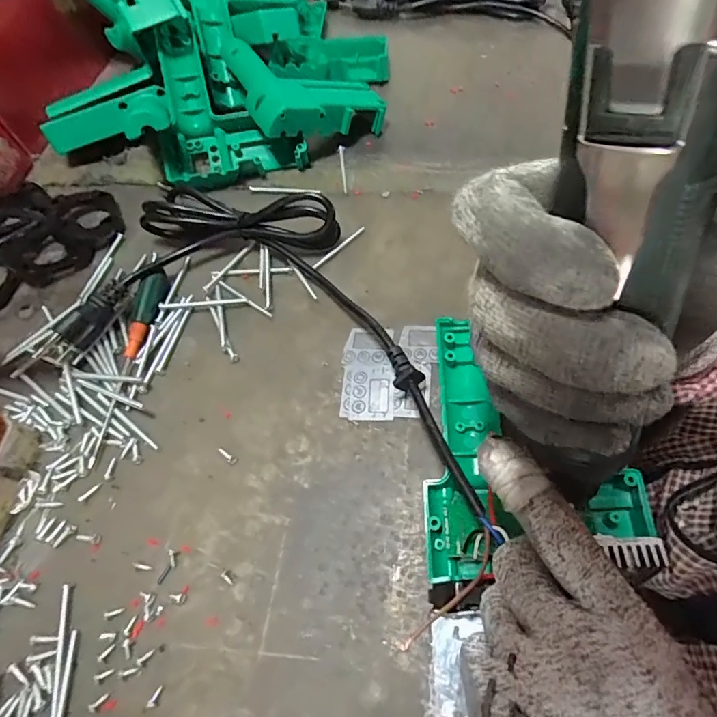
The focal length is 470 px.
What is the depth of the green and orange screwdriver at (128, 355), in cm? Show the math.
Edge pixels: (160, 268), (146, 444)
Physical span parallel to the image plane ≈ 12.1 cm
Span in the image = √((160 - 146)² + (444 - 268)²) = 177 px
Distance = focal length × physical span / span in the image = 470 × 12.1 / 177 = 32.1 cm
